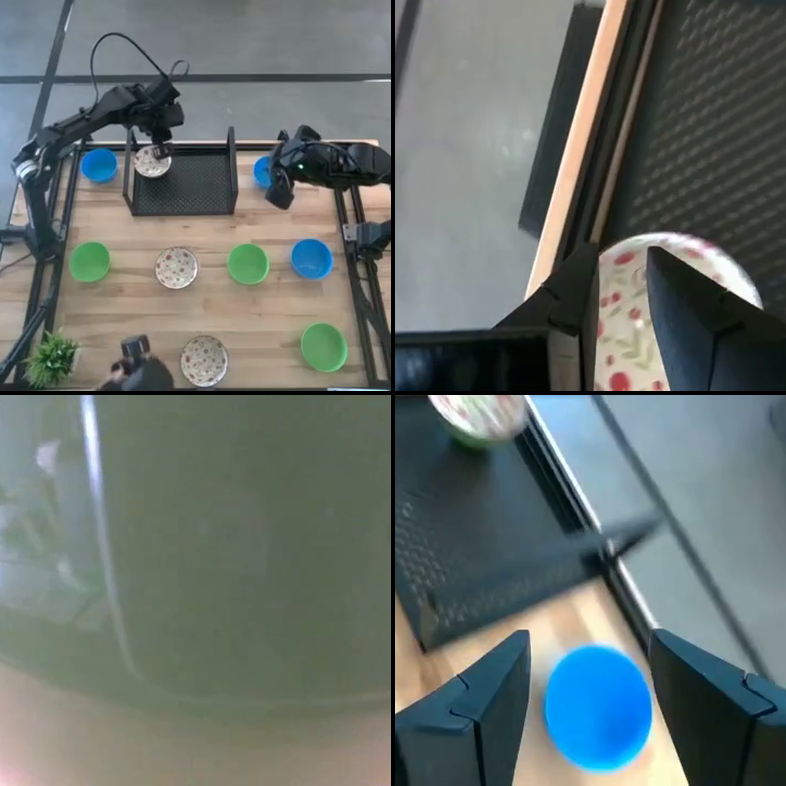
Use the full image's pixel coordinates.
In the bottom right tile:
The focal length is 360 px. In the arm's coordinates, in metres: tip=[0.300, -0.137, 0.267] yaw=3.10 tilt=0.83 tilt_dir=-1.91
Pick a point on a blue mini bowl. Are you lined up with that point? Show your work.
Blue mini bowl: at (597, 704)
Going straight down, the gripper lands at: (488, 715)
Error right in the picture ≈ 0.119 m
Error up in the picture ≈ 0.015 m
Picture right, in the arm's axes = (cos(yaw), sin(yaw)) = (cos(3.10), sin(3.10)) = (-0.999, 0.042)
Picture up, in the arm's axes = (-sin(yaw), cos(yaw)) = (-0.042, -0.999)
Move = error right * picture right + error up * picture up = 0.119 * (-0.999, 0.042) + 0.015 * (-0.042, -0.999) = (-0.120, -0.010) m
New position = tip + move = (0.300, -0.137) + (-0.120, -0.010) = (0.180, -0.147) m
Length of the move = sqrt((-0.120)^2 + (-0.010)^2) = 0.120 m
Lined up (within 0.02 m)? 0.120 >= 0.02, so no
